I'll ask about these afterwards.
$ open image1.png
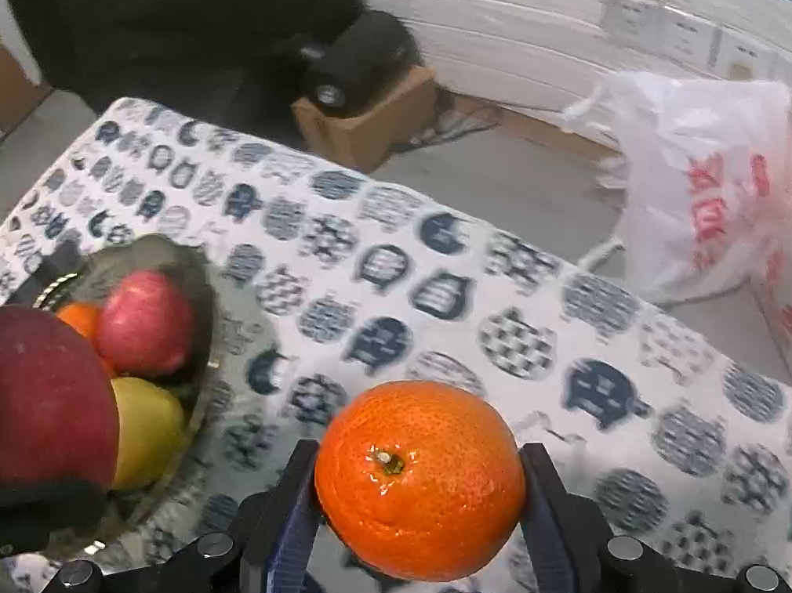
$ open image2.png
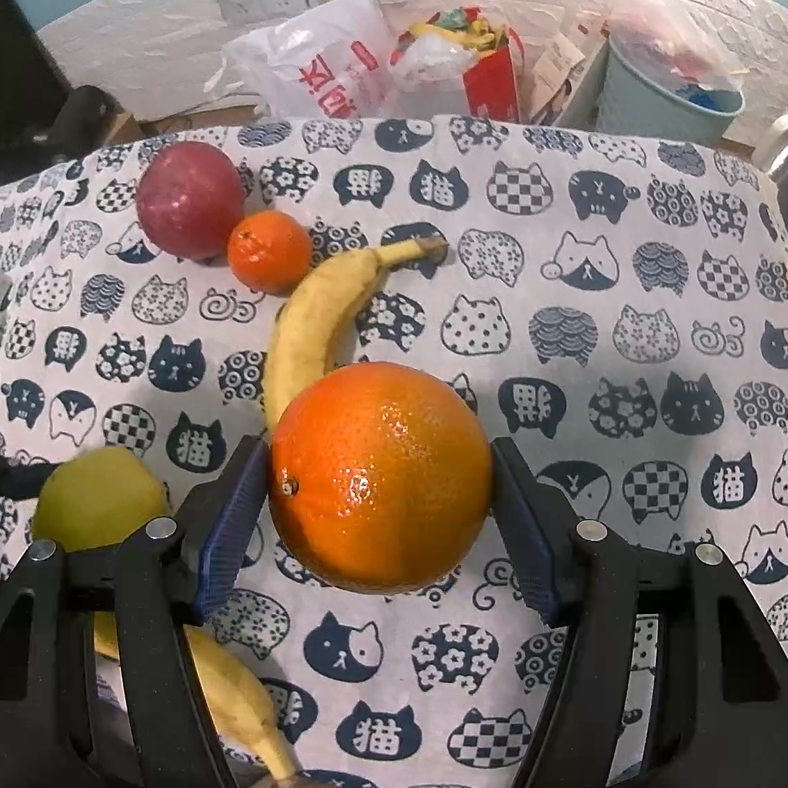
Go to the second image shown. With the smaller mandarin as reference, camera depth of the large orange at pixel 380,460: closer.
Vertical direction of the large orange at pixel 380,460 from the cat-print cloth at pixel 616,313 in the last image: down
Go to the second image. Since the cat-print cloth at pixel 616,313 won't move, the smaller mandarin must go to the right in the image to meet it.
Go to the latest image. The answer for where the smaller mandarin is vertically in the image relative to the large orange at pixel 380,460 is up.
